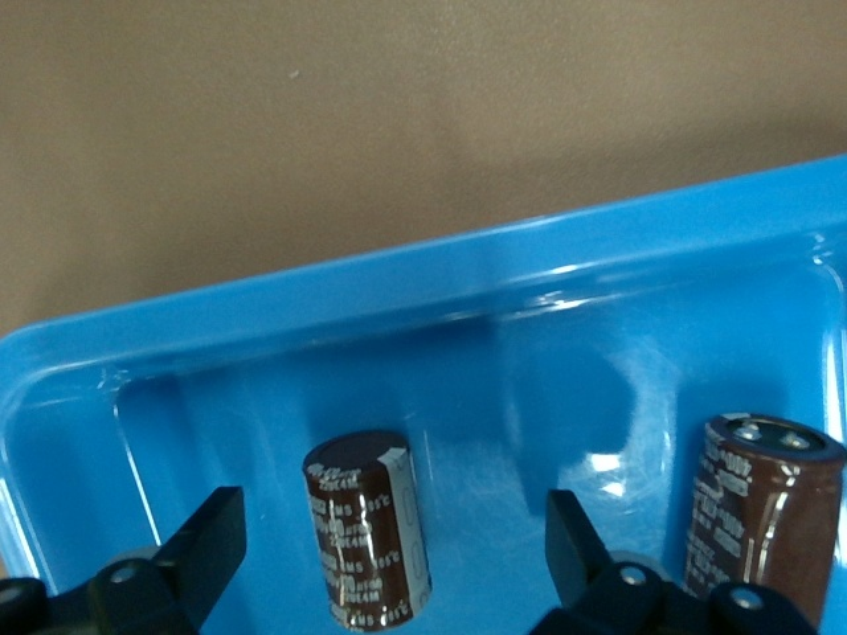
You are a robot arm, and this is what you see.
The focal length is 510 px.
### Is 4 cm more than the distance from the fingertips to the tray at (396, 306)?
no

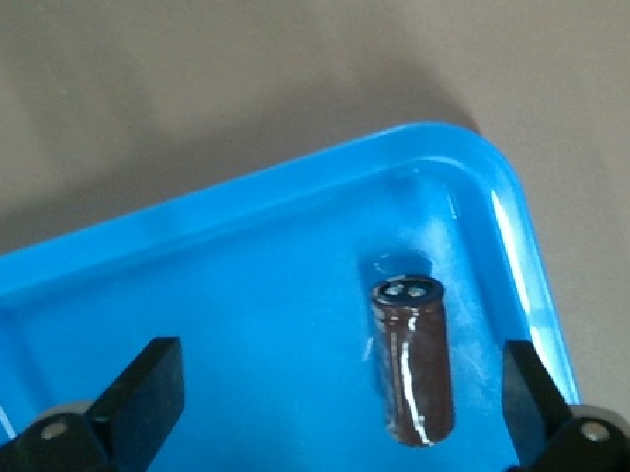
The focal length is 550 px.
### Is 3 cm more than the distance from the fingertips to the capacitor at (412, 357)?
no

